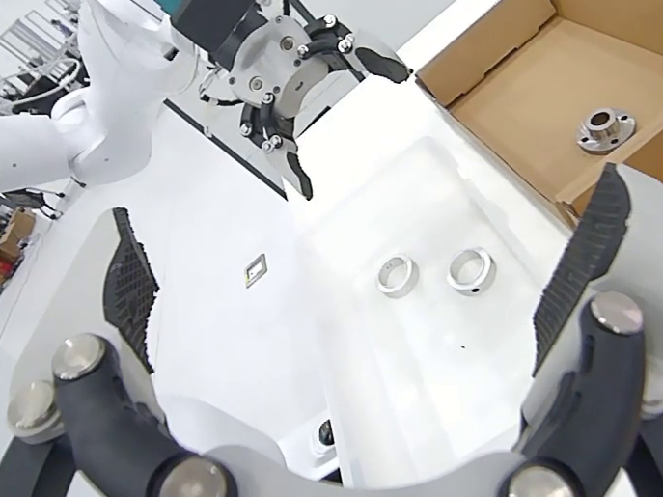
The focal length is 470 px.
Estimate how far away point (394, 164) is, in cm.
66.0
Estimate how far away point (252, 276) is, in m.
1.932
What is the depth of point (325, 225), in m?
0.682
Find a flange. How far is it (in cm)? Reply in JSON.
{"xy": [603, 128], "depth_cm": 44.9}
